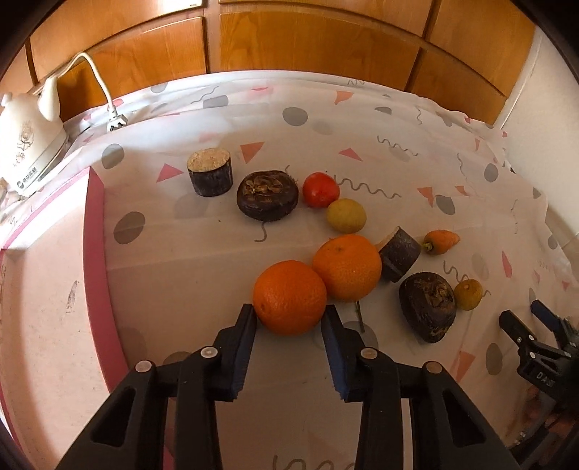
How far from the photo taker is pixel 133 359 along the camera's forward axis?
10.0cm

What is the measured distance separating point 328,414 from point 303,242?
0.114 meters

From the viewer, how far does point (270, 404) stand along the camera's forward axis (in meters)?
0.101

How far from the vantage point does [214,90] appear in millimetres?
253

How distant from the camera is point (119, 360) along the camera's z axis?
89 millimetres

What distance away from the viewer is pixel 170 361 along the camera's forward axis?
105 millimetres

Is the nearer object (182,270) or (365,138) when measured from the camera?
(182,270)

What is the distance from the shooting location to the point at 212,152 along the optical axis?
0.159 meters

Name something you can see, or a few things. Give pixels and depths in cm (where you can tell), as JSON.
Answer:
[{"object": "pink-rimmed tray", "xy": [96, 253], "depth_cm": 11.4}, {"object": "carrot", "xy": [442, 241], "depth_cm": 15.1}, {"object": "red tomato", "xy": [320, 189], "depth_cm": 15.8}, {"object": "patterned tablecloth", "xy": [203, 253], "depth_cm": 14.2}, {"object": "white kettle", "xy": [29, 145]}]

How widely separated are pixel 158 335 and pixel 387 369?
0.400 feet

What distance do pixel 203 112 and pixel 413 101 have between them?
1.323ft

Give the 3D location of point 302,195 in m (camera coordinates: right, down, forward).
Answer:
(0.012, -0.046, 0.177)

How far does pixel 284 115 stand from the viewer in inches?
9.06

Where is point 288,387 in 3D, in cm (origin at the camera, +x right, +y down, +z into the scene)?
(0.1, 7.4, 10.7)

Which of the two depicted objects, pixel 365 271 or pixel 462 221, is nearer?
pixel 365 271

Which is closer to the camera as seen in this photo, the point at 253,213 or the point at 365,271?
the point at 365,271

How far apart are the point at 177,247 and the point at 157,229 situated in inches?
1.00

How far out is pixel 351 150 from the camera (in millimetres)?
221
